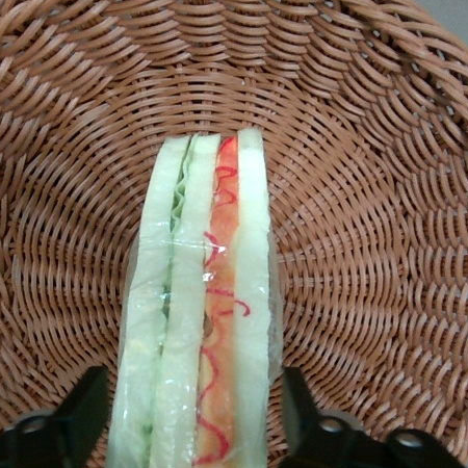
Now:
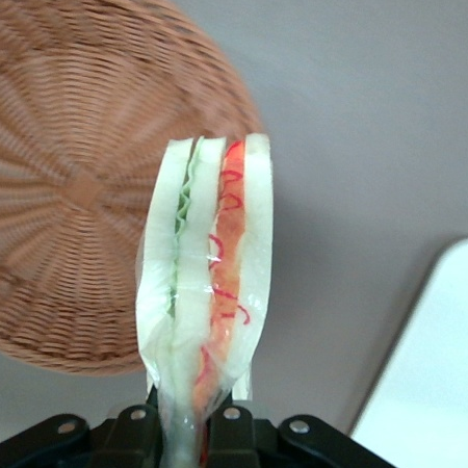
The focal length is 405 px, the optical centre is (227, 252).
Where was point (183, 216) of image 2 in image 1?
moved
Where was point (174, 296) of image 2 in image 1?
moved
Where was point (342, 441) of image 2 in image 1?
on the gripper
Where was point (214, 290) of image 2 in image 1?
moved
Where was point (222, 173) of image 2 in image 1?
moved
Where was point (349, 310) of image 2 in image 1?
out of view
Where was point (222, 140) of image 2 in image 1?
moved
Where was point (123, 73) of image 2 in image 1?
[337, 152]
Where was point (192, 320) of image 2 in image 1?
moved
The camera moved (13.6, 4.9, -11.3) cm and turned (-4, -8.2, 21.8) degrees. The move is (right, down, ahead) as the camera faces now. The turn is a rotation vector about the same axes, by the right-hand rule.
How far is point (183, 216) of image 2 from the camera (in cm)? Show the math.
Same point in image 1: it moved, so can't triangulate
Depth by eye ≈ 14.3 cm
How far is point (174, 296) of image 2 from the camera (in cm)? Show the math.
Same point in image 1: it moved, so can't triangulate
Depth by eye ≈ 13.2 cm
